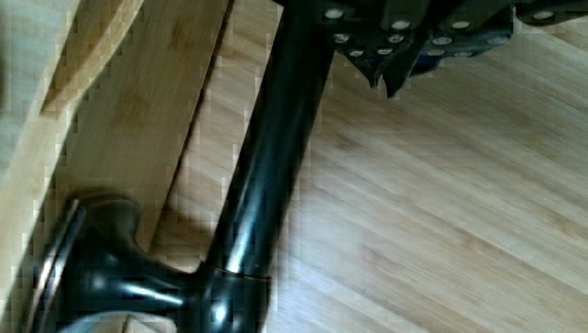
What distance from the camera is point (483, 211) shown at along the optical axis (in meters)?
0.208

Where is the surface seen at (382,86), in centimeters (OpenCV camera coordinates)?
(4.1, -3.8, 21.6)

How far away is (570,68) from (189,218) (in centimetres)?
20.3

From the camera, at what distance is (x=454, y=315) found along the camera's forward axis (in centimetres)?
20.4

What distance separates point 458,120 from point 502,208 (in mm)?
48

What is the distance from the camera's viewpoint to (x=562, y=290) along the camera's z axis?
20.3 cm

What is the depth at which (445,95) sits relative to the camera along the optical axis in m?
0.214

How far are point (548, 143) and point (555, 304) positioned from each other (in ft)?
0.251

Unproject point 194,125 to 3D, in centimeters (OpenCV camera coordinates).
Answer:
(-5.3, -1.8, 21.5)

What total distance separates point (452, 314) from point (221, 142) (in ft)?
0.457

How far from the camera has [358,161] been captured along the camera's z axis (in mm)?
213

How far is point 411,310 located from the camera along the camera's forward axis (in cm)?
20.5

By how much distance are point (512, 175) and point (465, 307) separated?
0.221 ft

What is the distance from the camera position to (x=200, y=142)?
0.214 m

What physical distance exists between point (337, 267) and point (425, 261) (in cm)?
4.2

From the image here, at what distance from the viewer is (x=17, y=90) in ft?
0.728

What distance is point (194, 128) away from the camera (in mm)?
215

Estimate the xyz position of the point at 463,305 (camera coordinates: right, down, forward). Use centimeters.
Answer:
(7.8, 6.8, 20.4)
